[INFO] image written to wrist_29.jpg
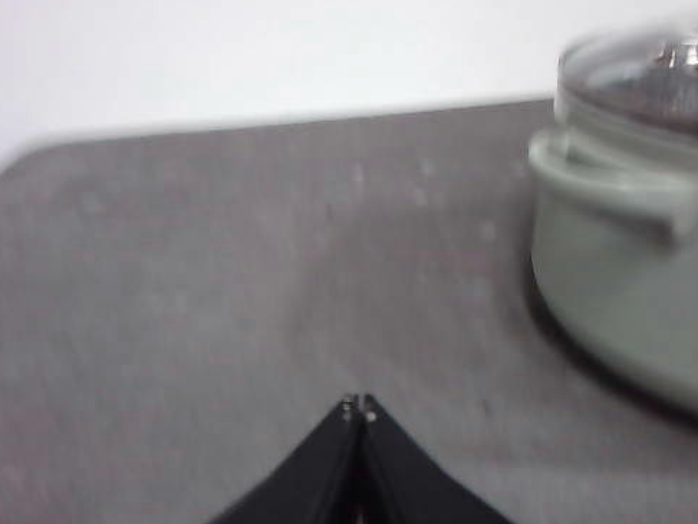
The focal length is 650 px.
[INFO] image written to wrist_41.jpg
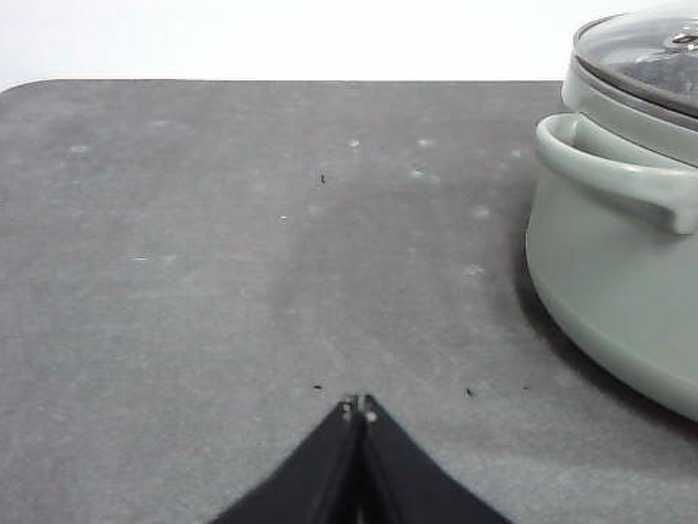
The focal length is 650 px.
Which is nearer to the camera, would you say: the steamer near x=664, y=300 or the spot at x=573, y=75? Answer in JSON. {"result": "steamer near x=664, y=300"}
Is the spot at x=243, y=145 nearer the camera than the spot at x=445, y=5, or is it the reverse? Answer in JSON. {"result": "spot at x=243, y=145"}
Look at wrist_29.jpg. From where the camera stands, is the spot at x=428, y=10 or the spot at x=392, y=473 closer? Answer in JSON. {"result": "spot at x=392, y=473"}
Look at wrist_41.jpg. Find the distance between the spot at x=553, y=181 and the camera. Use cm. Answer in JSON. {"result_cm": 30.2}
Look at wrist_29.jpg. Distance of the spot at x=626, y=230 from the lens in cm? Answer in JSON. {"result_cm": 25.6}
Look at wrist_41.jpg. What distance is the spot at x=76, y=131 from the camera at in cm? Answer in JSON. {"result_cm": 61.2}
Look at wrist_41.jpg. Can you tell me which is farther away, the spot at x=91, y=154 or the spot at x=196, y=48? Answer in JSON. {"result": "spot at x=196, y=48"}
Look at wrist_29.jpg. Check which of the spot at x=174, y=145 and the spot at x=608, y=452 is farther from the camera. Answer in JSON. {"result": "spot at x=174, y=145"}
